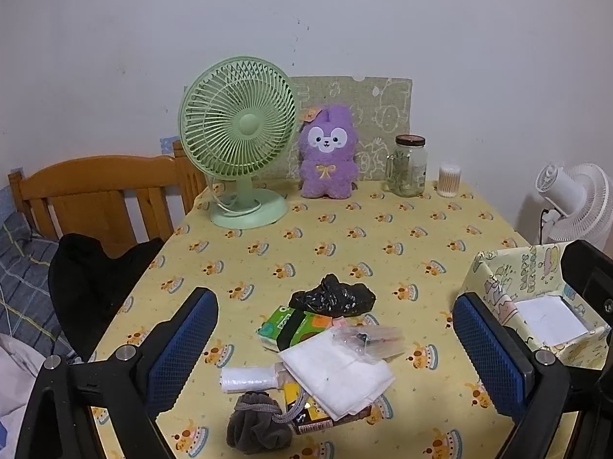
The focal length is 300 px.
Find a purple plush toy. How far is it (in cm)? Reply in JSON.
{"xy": [328, 158], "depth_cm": 66.6}
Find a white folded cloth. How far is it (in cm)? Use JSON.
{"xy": [338, 375], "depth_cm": 22.9}
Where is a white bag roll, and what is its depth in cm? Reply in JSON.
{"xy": [247, 378], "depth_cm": 25.5}
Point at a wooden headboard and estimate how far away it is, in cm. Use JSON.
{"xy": [97, 198], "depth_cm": 73.2}
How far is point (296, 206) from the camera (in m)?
0.662
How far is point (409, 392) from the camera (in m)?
0.253
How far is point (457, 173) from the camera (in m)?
0.682
